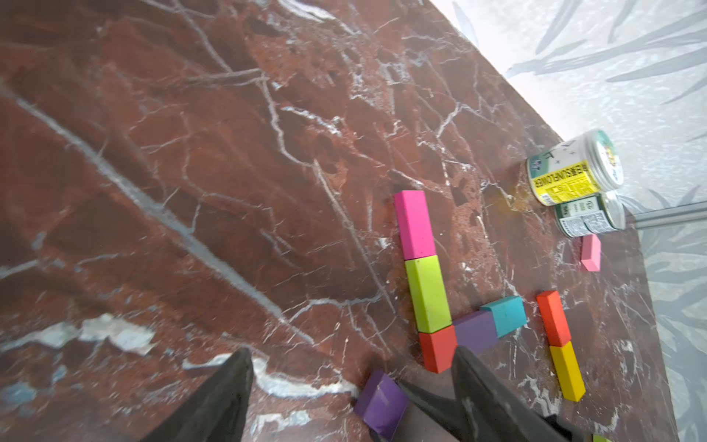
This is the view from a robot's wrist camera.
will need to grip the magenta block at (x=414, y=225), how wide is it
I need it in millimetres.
~31 millimetres

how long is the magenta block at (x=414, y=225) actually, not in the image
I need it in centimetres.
~5.9 centimetres

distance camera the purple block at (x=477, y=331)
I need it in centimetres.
~23.9 centimetres

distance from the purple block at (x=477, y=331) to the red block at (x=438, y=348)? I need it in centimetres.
~5.5 centimetres

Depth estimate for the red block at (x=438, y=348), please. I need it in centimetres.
~21.1 centimetres

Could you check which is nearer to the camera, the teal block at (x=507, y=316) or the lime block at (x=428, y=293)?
the lime block

